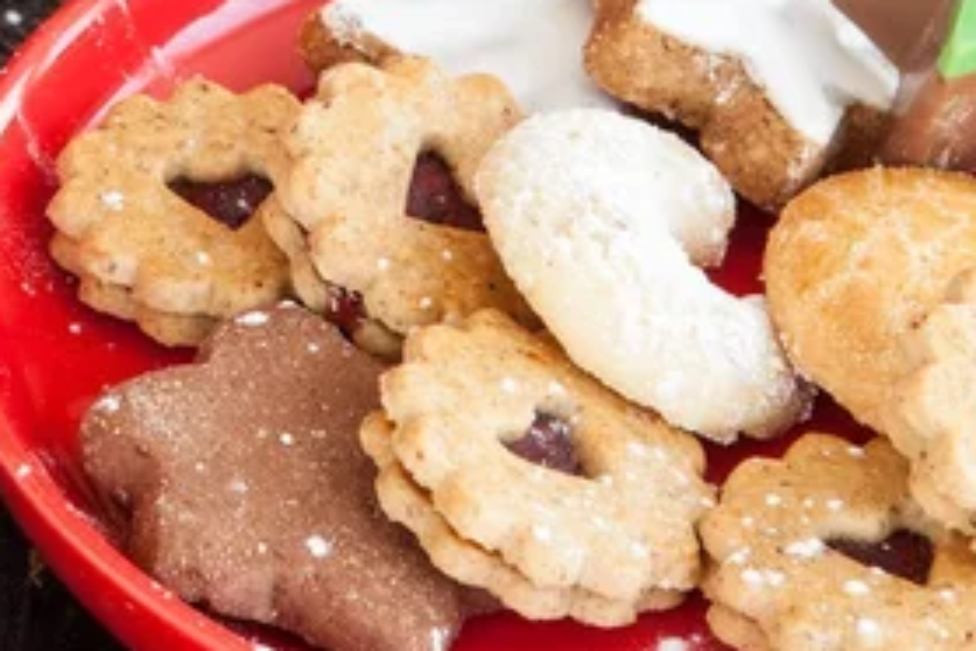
- the depth at the star-shaped cookie near (271, 495), in cm? Number only.
= 51.7
- the depth at point (215, 197), in cm? Number only.
= 56.6
- the depth at the white icing cookie near (638, 271), in cm? Number only.
= 52.6
- the depth at the cookie near (900, 267), in cm? Number only.
= 52.7
- the depth at point (113, 33), in cm? Number only.
= 58.4
- the depth at point (414, 278), in cm? Number only.
= 54.0
